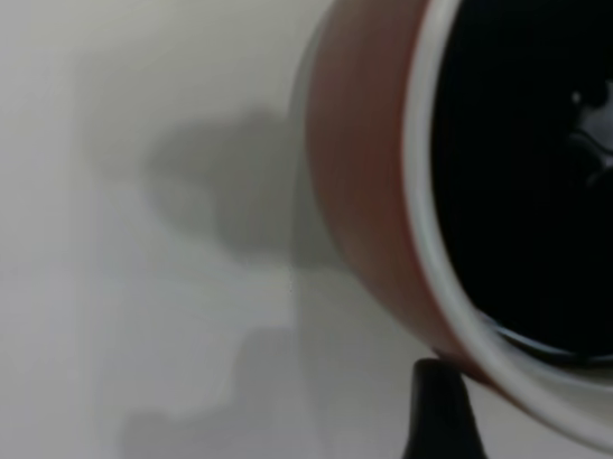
Input: Let me know the depth of the point at x=244, y=222.
A) 38 centimeters B) 18 centimeters
Output: B
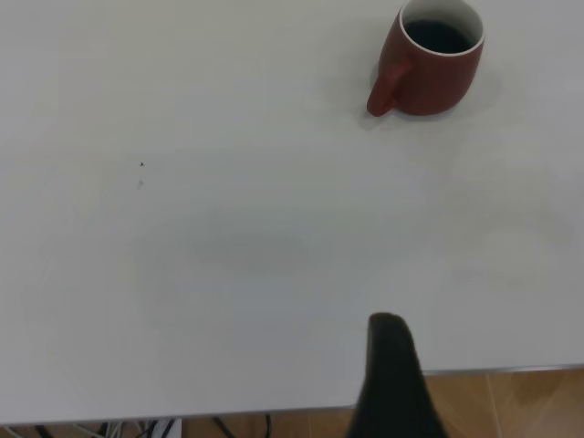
Input: Let me know the depth of the red cup located at x=429, y=59.
A) 48 centimeters B) 77 centimeters C) 123 centimeters D) 30 centimeters
Output: A
